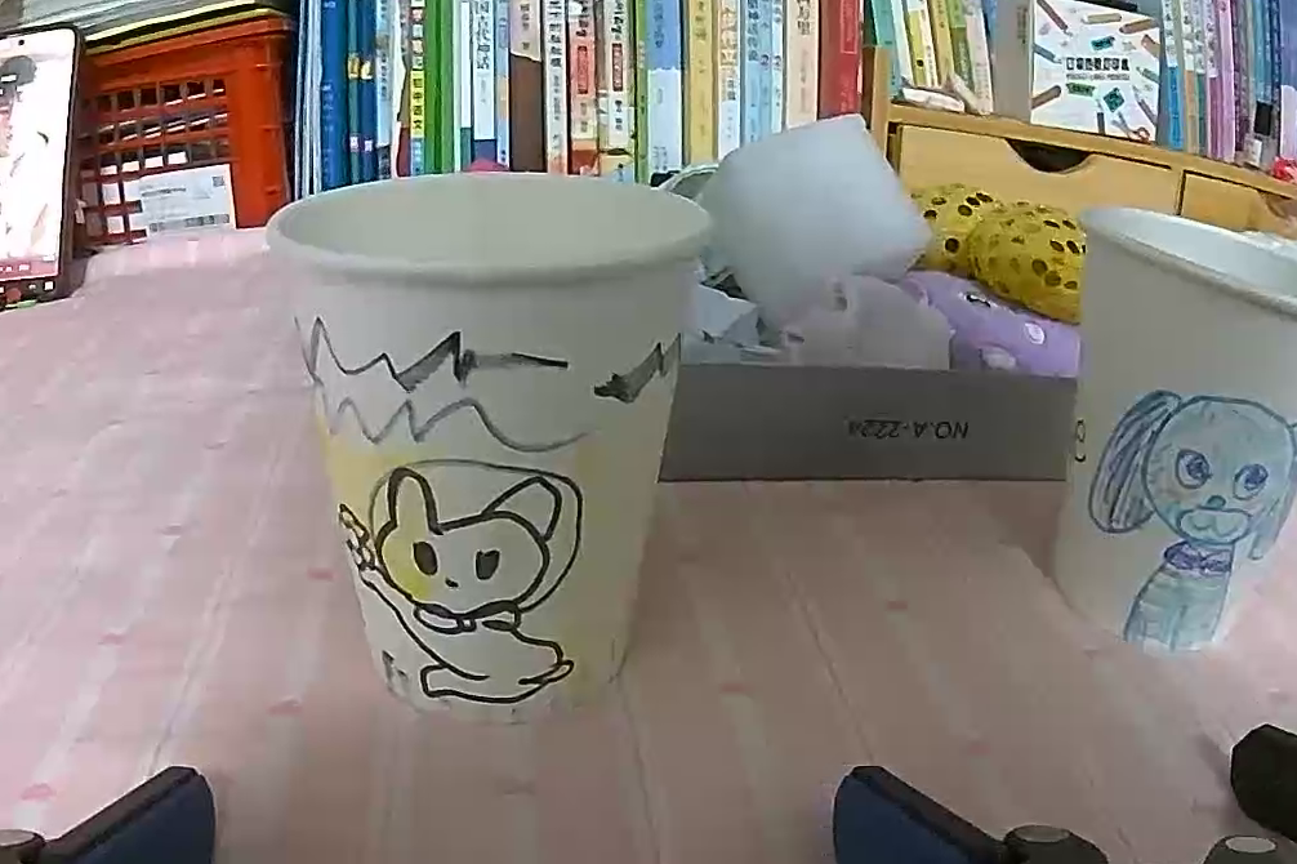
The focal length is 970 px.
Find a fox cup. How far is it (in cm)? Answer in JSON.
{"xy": [493, 445], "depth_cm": 14.3}
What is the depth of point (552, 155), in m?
0.581
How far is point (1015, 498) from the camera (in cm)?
25.0
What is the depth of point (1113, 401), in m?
0.181
